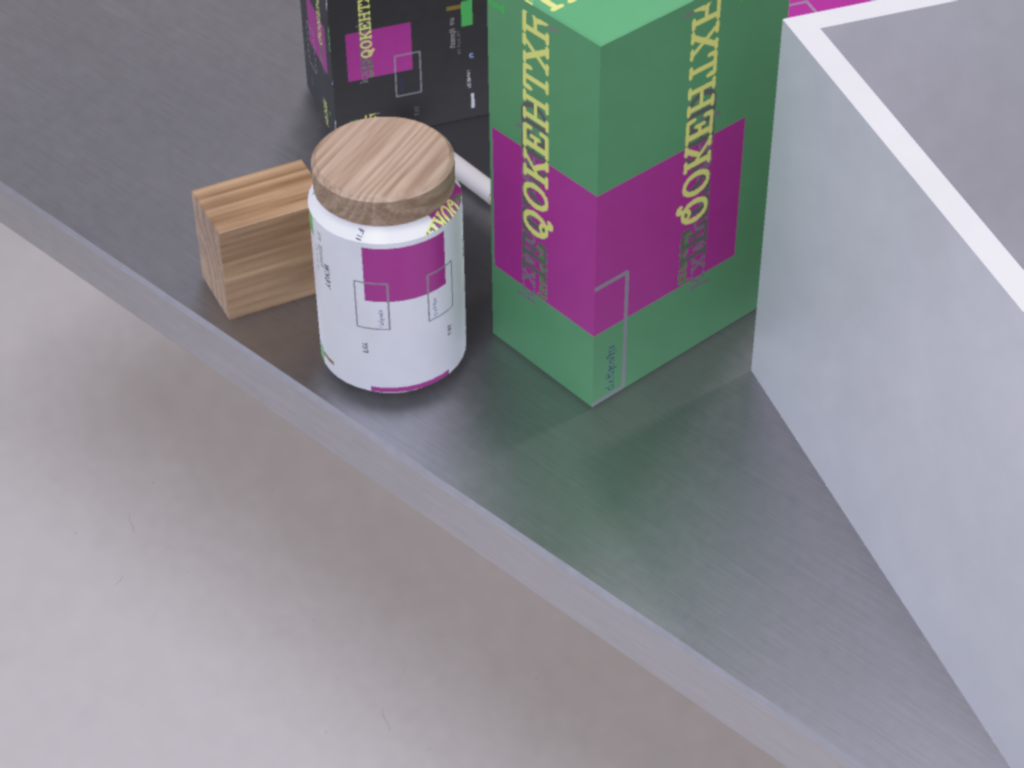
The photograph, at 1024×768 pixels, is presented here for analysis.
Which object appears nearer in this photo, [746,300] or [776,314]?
[776,314]

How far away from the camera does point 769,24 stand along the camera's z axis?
815 mm

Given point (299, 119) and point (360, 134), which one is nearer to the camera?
point (360, 134)

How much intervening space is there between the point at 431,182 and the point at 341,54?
183 mm

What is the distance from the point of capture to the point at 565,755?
4.996ft

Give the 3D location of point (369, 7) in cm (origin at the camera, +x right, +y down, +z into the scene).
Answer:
(-6.4, -17.0, 96.4)

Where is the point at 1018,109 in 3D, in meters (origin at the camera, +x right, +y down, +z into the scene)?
(0.197, -0.107, 0.827)

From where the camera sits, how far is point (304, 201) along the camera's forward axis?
897mm

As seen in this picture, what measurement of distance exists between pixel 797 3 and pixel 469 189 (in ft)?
0.61

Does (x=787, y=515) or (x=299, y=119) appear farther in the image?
(x=299, y=119)

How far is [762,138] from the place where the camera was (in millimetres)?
851

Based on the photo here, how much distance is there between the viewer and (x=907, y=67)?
0.79 m

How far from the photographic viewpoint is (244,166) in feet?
3.27

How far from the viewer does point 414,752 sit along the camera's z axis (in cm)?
152.6

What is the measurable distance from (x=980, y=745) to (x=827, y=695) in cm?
5.5

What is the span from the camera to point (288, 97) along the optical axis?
1.04 m

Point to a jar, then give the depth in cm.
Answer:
[388, 254], 82.1 cm

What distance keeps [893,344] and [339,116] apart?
0.35 metres
